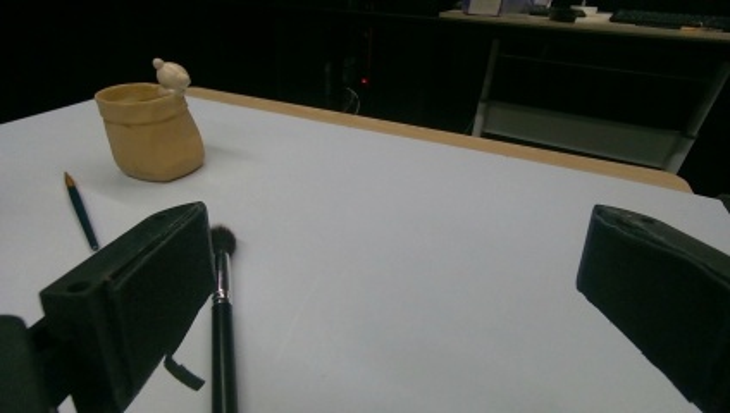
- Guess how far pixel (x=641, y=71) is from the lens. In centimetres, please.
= 133.5
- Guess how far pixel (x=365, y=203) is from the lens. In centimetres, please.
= 33.4
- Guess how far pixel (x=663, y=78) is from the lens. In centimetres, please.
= 130.2
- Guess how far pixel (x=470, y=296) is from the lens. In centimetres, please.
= 24.1
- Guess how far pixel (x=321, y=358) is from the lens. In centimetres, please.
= 20.2
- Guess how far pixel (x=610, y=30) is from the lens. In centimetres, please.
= 92.4
